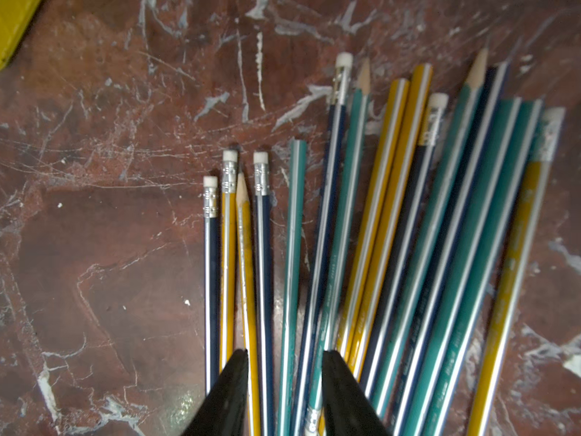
Q1. Are my finger tips less than 0.2 m off from the teal pencil near (530, 109)? (Y/N)
A1. Y.

Q2. How far to the left or right of where the gripper is pointing is the teal-green pencil near (470, 93)?
A2. Right 0.073 m.

Q3. Checking: how far is the teal-green pencil near (470, 93) from my camera right now?
A3. Roughly 0.098 m.

Q4. Vertical offset of the teal-green pencil near (470, 93) w.r.t. gripper axis, tool frame.
A4. Up 0.086 m.

